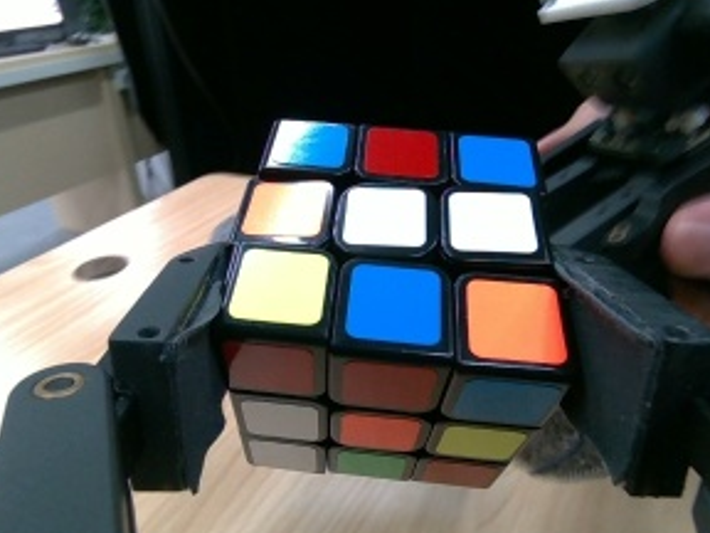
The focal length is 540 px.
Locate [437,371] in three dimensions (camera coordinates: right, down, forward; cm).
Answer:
(1.3, 1.7, 8.6)

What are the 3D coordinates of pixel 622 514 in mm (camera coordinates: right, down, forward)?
(120, 112, 244)

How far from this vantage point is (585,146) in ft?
0.726

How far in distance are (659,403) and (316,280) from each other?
0.053 m

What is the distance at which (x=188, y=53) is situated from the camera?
145.2 centimetres

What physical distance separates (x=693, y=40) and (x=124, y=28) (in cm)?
160.3

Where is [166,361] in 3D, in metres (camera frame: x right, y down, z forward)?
(-0.025, 0.013, 0.070)

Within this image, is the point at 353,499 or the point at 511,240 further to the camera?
the point at 353,499

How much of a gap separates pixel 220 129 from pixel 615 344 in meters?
1.635

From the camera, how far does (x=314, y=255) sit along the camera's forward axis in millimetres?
96

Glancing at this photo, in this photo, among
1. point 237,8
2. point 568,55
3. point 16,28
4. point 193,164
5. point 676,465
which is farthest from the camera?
point 16,28

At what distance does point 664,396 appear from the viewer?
0.071 m

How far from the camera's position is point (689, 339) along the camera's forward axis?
69 millimetres

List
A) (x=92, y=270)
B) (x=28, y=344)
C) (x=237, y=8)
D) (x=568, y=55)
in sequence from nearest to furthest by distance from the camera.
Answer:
(x=568, y=55)
(x=28, y=344)
(x=92, y=270)
(x=237, y=8)

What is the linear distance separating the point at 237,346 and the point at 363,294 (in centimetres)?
2.2

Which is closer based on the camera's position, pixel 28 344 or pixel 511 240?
pixel 511 240

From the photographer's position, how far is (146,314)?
78 millimetres

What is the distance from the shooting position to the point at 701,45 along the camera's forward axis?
16.6 centimetres

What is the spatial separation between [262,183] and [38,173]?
1.775 m

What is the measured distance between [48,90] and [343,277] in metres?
1.832

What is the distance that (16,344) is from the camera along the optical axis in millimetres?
384

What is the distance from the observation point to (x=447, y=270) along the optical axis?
9.7 cm

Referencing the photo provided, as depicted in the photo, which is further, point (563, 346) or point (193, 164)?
point (193, 164)
